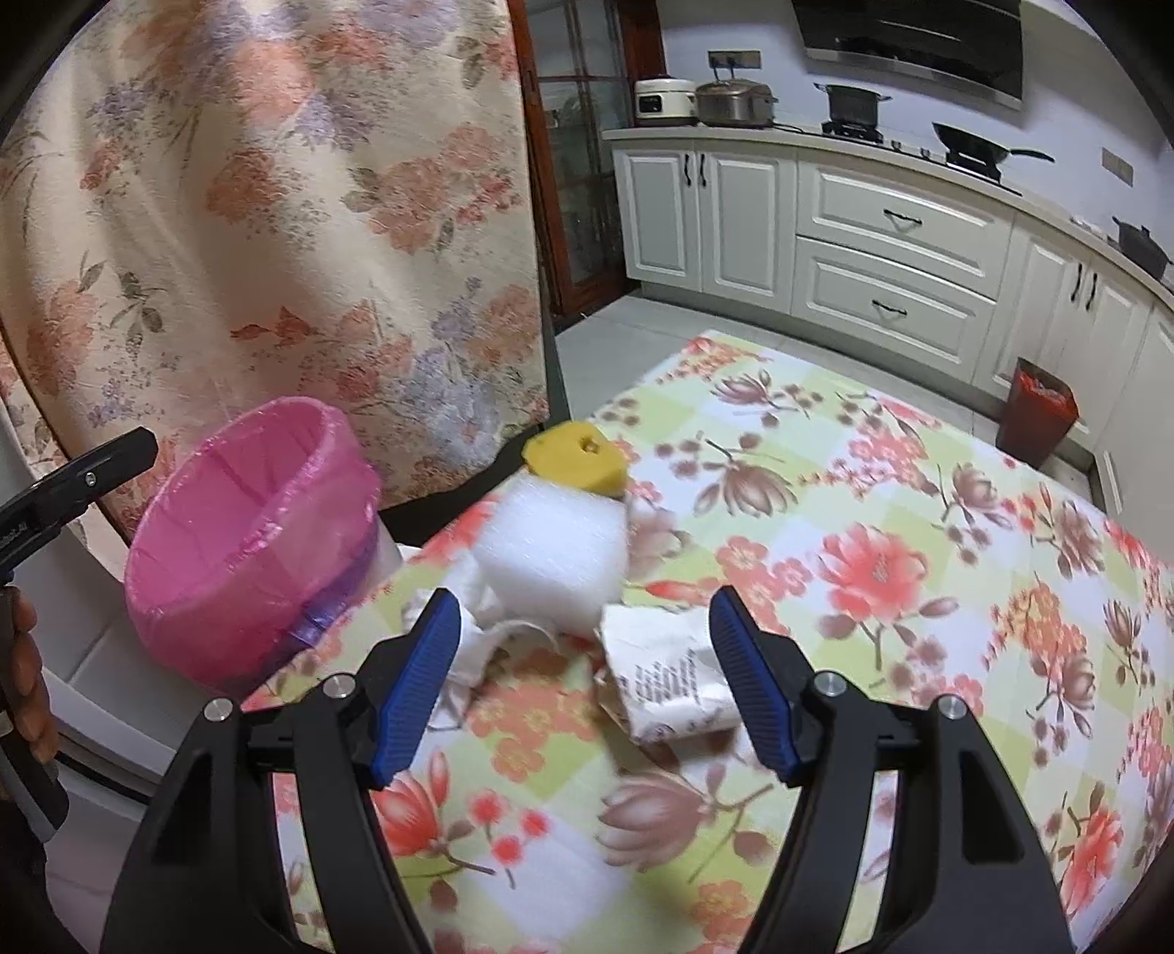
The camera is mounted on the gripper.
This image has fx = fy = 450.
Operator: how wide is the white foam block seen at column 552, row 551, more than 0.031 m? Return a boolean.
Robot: true
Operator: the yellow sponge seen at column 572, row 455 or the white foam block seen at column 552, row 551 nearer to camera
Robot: the white foam block
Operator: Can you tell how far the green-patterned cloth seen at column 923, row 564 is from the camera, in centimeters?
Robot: 22.4 cm
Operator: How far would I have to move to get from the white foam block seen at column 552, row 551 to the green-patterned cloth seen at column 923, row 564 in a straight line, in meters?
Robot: 0.231 m
